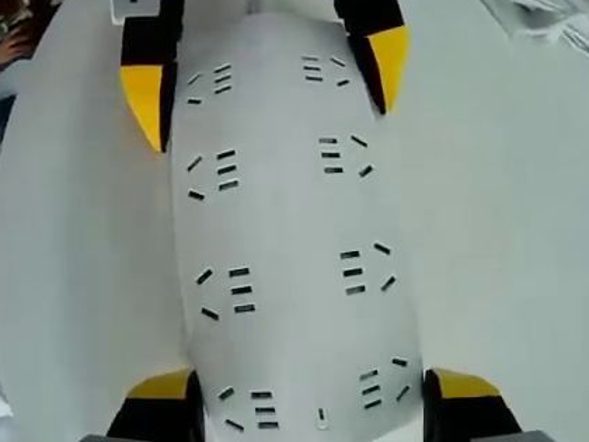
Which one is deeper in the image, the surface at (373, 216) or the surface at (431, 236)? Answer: The surface at (431, 236).
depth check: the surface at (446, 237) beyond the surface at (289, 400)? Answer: Yes.
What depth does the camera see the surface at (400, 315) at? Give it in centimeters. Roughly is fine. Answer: 11 cm.
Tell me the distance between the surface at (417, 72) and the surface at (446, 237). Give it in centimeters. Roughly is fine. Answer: 11 cm.
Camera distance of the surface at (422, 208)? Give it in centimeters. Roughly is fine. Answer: 14 cm.
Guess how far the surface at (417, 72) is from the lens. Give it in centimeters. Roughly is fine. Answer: 16 cm.
